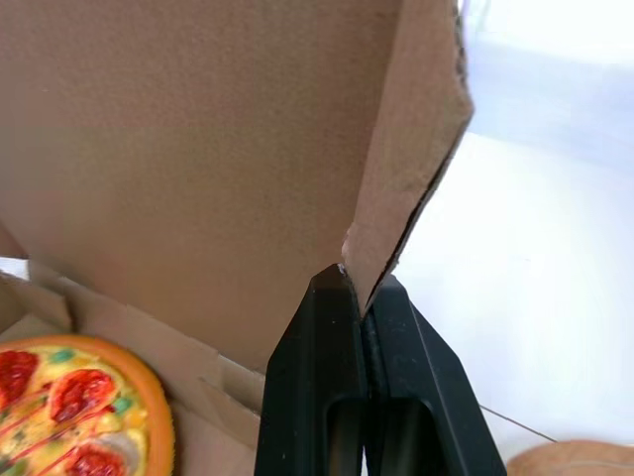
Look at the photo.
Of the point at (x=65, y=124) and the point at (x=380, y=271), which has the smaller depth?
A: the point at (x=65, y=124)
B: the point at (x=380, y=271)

B: the point at (x=380, y=271)

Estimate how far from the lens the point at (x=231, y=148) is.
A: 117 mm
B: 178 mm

A: 117 mm

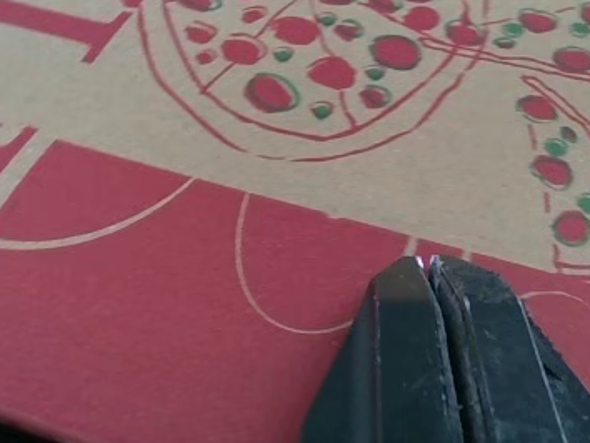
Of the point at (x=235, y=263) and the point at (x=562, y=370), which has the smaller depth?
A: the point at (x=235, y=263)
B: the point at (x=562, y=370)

B: the point at (x=562, y=370)

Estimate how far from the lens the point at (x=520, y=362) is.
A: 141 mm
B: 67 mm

B: 67 mm

